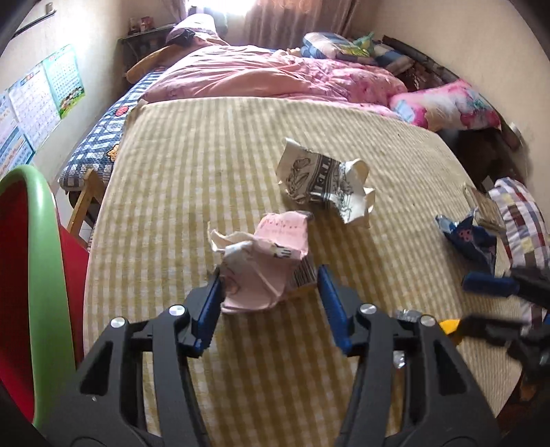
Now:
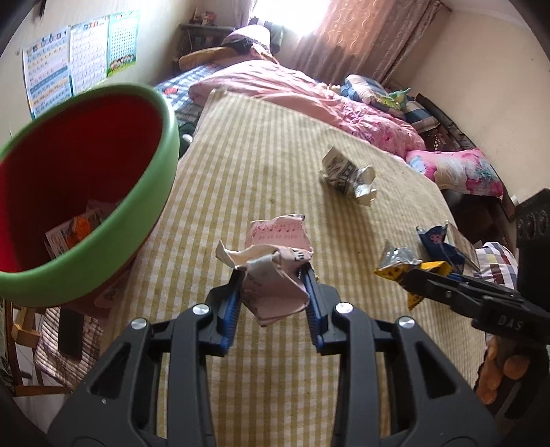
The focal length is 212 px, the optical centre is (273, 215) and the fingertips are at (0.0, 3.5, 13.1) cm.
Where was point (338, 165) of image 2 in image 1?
[305, 171]
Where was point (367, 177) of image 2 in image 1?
[356, 182]
